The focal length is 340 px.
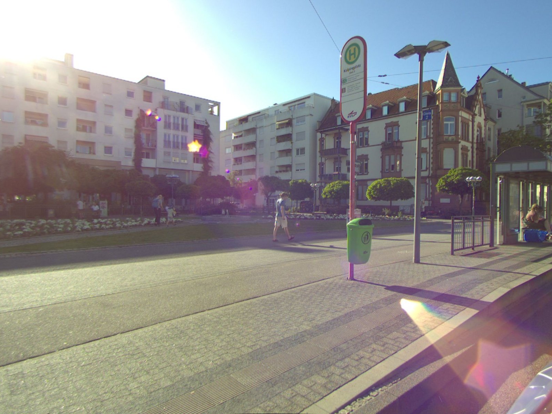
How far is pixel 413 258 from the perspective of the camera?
782cm

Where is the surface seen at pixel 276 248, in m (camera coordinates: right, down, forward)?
(0.02, 1.26, 10.68)

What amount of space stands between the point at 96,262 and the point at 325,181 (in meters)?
50.9

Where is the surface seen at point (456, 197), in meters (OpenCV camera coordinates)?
(22.90, -1.19, 43.47)

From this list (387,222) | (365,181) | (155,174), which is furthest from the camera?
(365,181)

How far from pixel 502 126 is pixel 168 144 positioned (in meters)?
53.7

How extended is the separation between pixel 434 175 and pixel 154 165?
39.8 m

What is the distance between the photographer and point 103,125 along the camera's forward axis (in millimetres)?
47813

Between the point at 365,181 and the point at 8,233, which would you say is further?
the point at 365,181

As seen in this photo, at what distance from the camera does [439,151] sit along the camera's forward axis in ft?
142

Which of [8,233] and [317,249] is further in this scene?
[8,233]

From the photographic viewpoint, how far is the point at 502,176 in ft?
36.3

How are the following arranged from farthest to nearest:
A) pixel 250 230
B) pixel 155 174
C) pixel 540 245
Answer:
pixel 155 174, pixel 250 230, pixel 540 245

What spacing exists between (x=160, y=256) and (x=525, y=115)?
190ft

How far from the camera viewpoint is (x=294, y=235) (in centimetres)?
1389

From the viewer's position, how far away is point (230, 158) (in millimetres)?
79248

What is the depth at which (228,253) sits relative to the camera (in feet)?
32.1

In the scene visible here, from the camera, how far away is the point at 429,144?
44.3 meters

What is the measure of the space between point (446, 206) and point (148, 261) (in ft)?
141

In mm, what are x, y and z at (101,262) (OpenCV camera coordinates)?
(-4321, 1317, 8495)

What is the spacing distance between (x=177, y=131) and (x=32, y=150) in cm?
3113

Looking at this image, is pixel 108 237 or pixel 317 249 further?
pixel 108 237

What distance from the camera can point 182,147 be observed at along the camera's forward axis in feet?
180
